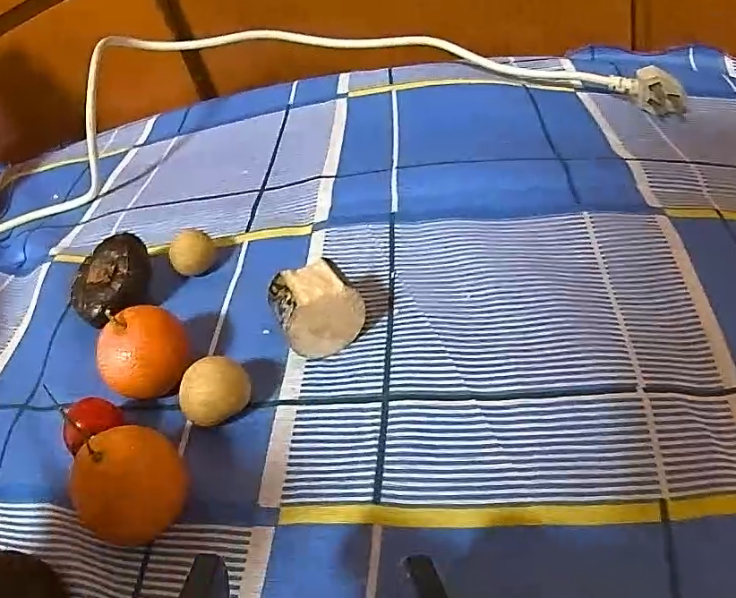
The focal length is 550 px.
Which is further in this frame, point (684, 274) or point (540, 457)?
point (684, 274)

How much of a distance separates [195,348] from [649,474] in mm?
186

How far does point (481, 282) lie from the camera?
0.230 m

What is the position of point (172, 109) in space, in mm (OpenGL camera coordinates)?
(-174, 185, -474)

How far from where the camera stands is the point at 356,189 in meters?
0.294

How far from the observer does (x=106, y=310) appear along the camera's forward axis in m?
0.238

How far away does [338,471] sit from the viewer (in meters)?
0.174

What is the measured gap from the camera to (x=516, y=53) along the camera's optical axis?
0.421 meters

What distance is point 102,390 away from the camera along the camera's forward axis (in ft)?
0.720

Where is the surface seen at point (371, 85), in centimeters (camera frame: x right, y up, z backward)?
(0.5, 15.8, -38.3)

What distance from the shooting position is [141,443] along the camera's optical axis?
0.522ft

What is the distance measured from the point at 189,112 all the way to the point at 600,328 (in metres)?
0.368

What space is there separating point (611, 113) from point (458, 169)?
0.127m

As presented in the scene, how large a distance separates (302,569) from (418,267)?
0.141m

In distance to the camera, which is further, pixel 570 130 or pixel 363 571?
pixel 570 130

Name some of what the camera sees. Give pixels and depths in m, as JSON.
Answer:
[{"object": "plug", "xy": [660, 89], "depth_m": 0.312}]

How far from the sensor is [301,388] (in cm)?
20.4

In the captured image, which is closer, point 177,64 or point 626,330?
point 626,330
